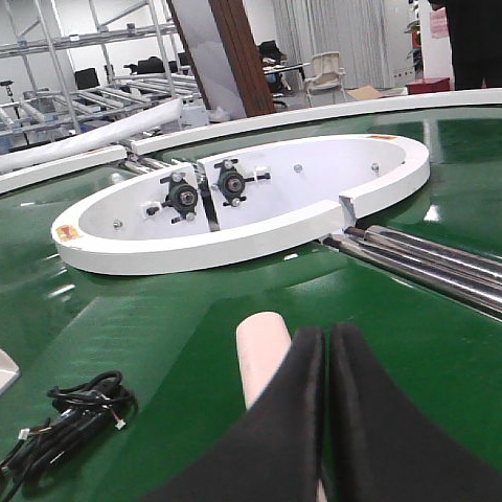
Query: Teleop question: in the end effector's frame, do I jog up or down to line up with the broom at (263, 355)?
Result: It's down.
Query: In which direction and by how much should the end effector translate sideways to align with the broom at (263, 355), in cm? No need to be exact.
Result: About 4cm to the left.
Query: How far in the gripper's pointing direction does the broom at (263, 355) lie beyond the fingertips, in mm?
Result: Still 194mm.
